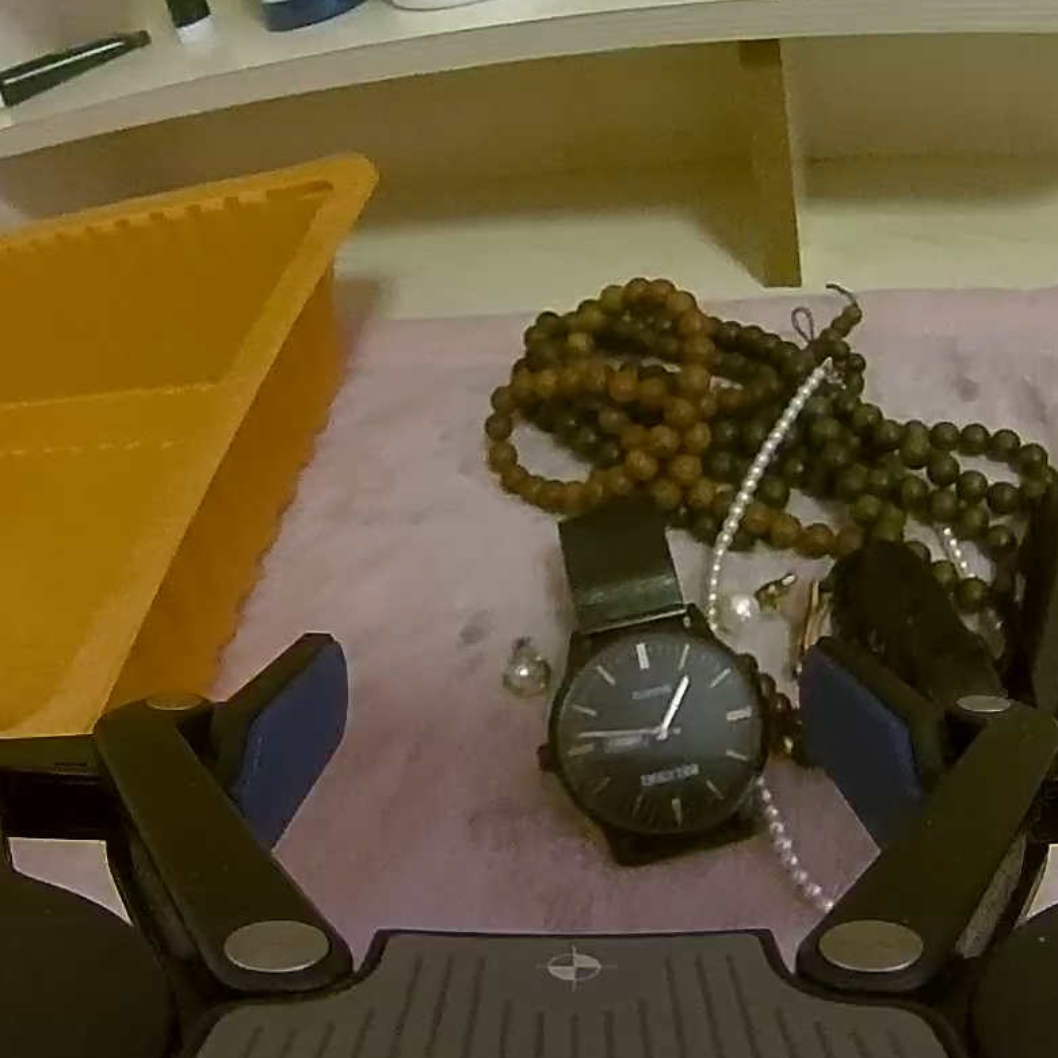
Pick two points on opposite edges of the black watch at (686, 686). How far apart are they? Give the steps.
Real span ≈ 3.8 cm
Endpoints: (564, 676), (760, 693)
Span in pixels = √((760 − 564)² + (693 − 676)²) = 197 px
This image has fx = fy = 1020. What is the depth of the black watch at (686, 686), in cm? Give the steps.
Distance from the camera = focal length × real span ÷ span in pixels = 1020 × 3.8 ÷ 197 = 19.7 cm
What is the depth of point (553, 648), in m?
0.23
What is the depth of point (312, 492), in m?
0.29
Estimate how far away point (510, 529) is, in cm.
26.2
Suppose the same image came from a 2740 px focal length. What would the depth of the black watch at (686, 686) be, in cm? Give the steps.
Distance from the camera = focal length × real span ÷ span in pixels = 2740 × 3.8 ÷ 197 = 52.9 cm
